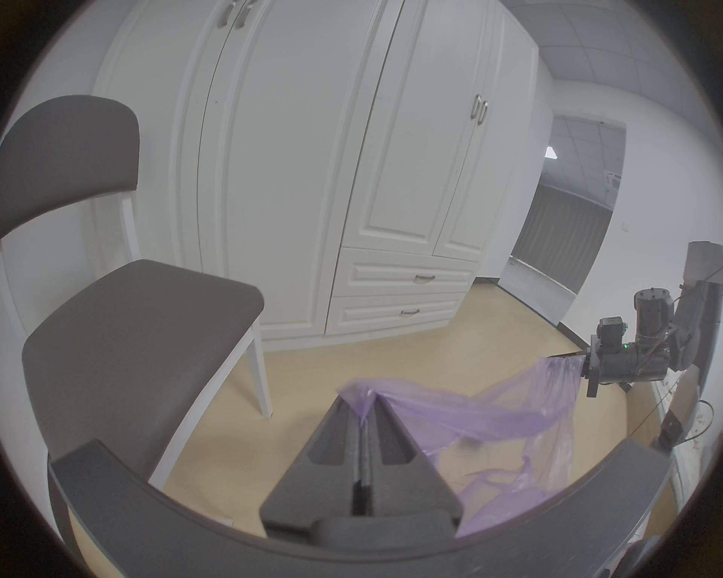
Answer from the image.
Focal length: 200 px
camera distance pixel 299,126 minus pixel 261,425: -10 centimetres
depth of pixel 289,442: 45 centimetres
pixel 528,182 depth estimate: 161 centimetres
